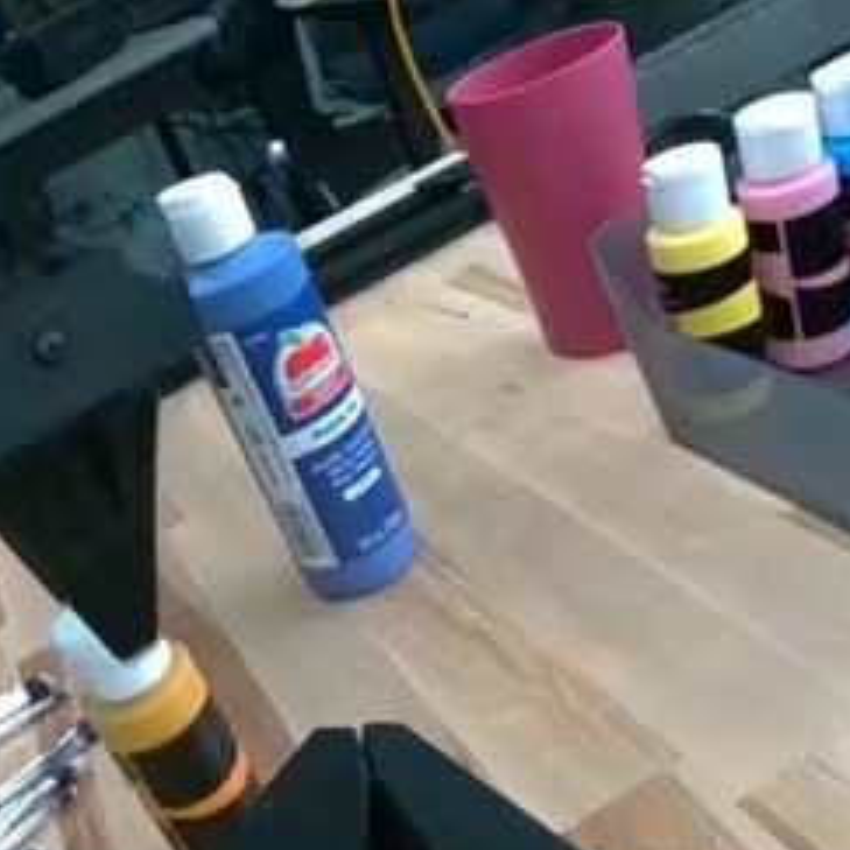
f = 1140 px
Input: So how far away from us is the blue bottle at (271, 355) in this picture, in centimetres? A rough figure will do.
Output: 40 cm
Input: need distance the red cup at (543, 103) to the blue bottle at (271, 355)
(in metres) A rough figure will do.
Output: 0.17 m
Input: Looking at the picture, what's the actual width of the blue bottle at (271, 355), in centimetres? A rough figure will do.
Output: 5 cm
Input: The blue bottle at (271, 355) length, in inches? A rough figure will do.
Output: 7 in
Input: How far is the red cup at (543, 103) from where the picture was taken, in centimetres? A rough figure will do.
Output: 46 cm
